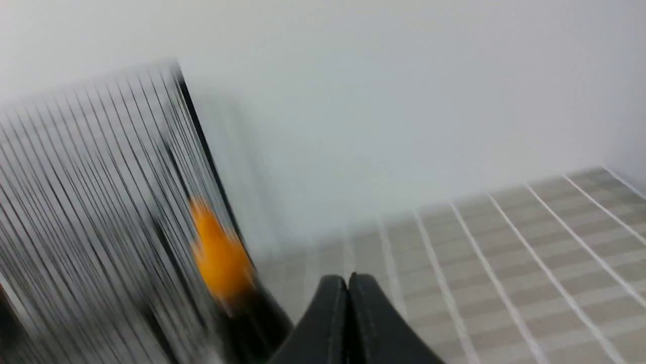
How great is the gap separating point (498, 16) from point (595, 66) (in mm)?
132

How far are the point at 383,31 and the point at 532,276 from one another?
0.30 metres

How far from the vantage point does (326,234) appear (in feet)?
1.91

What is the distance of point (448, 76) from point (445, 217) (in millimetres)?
167

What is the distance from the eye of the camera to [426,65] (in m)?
0.54

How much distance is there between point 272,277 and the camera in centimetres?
52.9

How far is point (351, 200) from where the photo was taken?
608 mm

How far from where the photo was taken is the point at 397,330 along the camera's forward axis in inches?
3.40

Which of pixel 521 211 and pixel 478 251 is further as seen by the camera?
pixel 521 211

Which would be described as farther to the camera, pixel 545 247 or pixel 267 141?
pixel 267 141

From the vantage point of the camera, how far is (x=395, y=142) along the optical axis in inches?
22.64

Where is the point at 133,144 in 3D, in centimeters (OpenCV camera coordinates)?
(-24.4, -5.6, 56.4)

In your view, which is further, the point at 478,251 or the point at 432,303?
the point at 478,251

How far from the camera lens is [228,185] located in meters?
0.60

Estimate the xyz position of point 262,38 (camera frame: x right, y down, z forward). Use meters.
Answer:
(-0.080, -0.172, 0.520)

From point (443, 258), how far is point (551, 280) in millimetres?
104

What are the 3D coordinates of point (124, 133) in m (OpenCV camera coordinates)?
(-0.252, -0.068, 0.557)

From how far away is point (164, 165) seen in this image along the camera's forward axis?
22.15 inches

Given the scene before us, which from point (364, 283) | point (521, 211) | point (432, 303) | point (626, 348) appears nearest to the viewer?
point (364, 283)

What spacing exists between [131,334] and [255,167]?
9.44 inches

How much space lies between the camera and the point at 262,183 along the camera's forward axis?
0.60 meters

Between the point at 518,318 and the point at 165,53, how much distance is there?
1.502 feet

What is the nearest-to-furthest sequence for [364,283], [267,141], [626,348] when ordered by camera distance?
[364,283] < [626,348] < [267,141]
